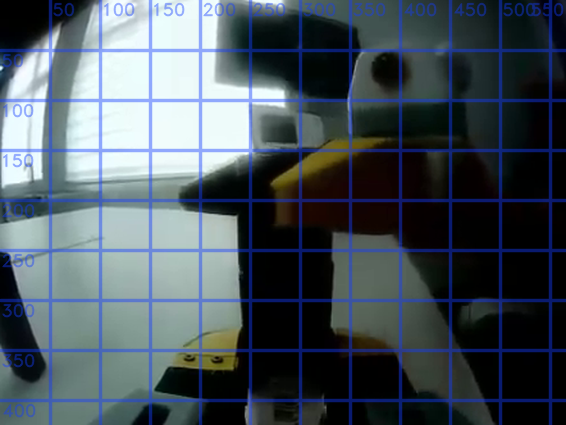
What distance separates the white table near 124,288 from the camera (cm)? 25.7 cm
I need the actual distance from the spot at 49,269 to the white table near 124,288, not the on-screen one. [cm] 16.6 cm
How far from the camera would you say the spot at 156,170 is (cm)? 142.8 cm
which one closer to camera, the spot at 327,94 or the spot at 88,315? the spot at 88,315
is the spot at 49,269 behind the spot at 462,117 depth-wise yes
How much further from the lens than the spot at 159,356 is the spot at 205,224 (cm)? 50.6 cm
